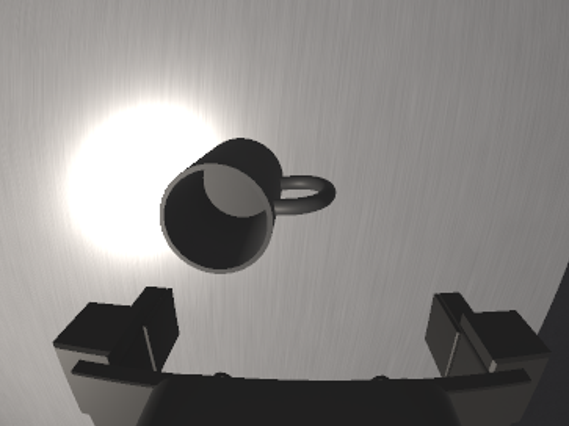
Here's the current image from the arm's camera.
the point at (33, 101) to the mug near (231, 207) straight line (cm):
20.9
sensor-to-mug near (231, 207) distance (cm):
29.0
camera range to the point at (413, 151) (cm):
27.0
